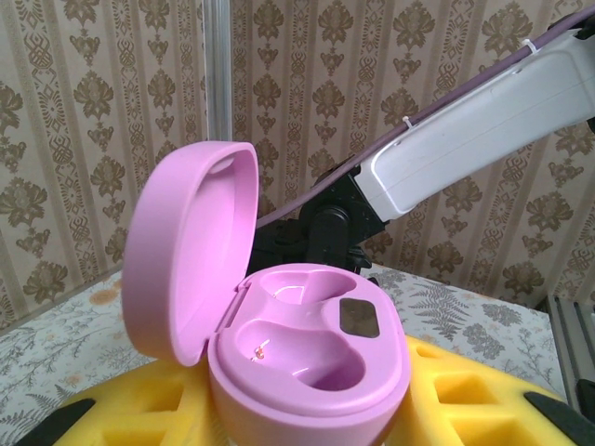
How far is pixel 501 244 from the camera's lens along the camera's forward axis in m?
0.664

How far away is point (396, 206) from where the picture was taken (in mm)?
297

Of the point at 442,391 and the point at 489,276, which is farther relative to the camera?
the point at 489,276

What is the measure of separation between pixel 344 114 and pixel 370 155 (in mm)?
447

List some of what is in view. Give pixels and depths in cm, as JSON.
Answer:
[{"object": "pink rounded plastic charging case", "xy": [310, 372], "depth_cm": 7.1}]

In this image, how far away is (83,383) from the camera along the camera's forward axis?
435 mm

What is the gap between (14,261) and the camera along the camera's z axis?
0.524 metres

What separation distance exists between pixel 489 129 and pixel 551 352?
1.437 ft

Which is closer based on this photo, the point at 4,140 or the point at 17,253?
the point at 4,140

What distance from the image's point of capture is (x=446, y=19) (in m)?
0.582

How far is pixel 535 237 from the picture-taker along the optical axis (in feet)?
2.077

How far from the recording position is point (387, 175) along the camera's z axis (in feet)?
0.948

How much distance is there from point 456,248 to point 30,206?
2.390 ft

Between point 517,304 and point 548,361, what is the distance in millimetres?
132

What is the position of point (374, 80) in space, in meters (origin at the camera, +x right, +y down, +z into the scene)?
(0.135, -0.263, 0.663)

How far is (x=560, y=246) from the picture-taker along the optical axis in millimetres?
621

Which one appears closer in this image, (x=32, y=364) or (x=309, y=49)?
(x=32, y=364)

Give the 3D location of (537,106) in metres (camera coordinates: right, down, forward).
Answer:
(0.165, -0.081, 0.249)
